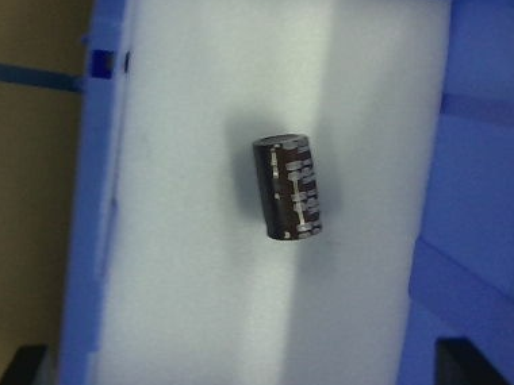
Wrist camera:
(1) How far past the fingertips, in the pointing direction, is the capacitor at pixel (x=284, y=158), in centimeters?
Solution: 17.6 cm in the pointing direction.
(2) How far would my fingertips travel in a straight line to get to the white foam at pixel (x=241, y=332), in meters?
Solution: Looks like 0.217 m.
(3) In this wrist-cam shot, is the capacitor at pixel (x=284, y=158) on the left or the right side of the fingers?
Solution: The capacitor at pixel (x=284, y=158)? right.
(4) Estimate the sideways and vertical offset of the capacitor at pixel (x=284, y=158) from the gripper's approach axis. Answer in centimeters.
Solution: The sideways and vertical offset from the gripper's axis to the capacitor at pixel (x=284, y=158) is 3.6 cm to the right and 2.4 cm up.
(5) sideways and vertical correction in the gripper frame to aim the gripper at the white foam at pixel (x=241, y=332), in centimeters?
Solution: Go 1.6 cm to the right and 8.3 cm down.
